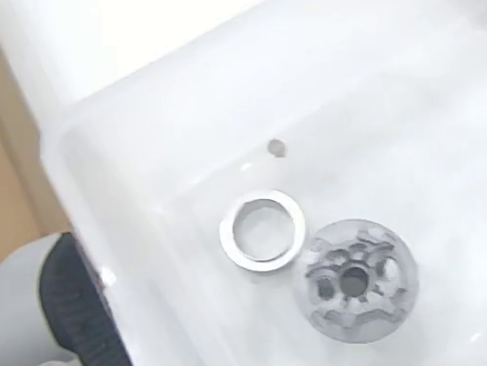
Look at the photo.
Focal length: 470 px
(1) For a two-finger grasp, how wide is the toothed metal hub at (355, 286)?
(1) 8 centimetres
(2) 6 centimetres
Solution: (2) 6 centimetres
(2) How far is the toothed metal hub at (355, 286) from me, looking through this camera?
(1) 21 centimetres
(2) 14 centimetres
(3) 9 centimetres
Solution: (1) 21 centimetres
